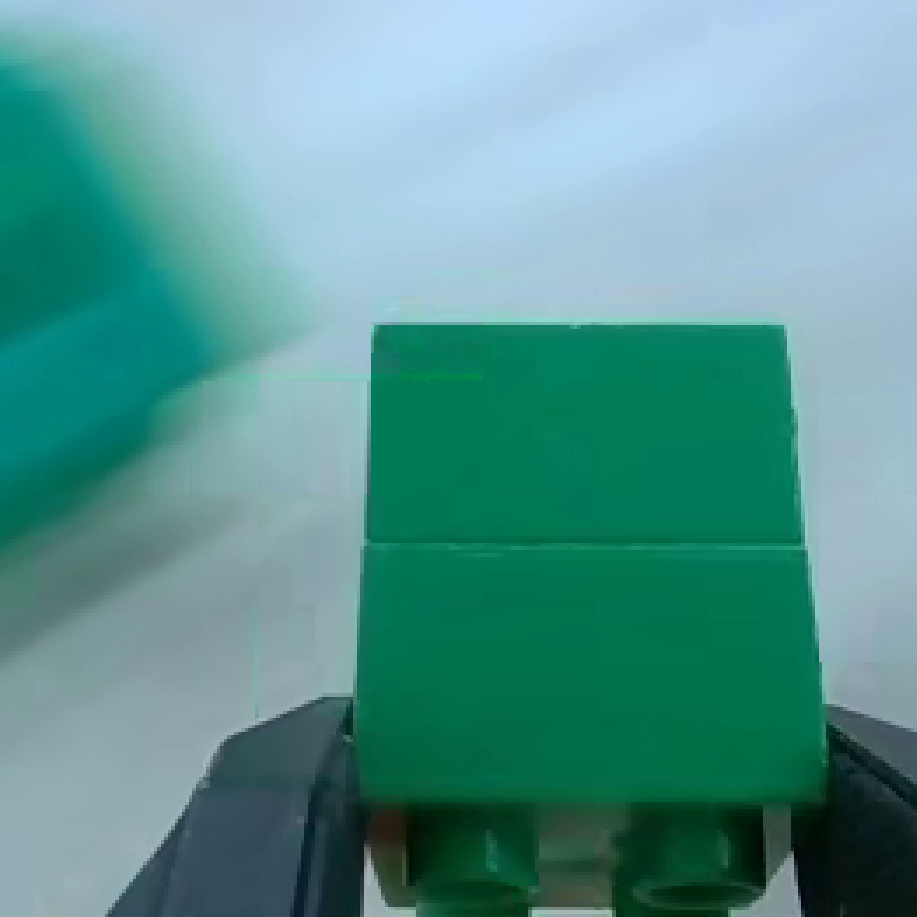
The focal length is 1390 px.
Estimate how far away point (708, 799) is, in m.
0.09
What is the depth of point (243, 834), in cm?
7.3
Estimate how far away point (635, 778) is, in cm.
8.7
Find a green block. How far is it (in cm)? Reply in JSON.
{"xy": [586, 621], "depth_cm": 9.1}
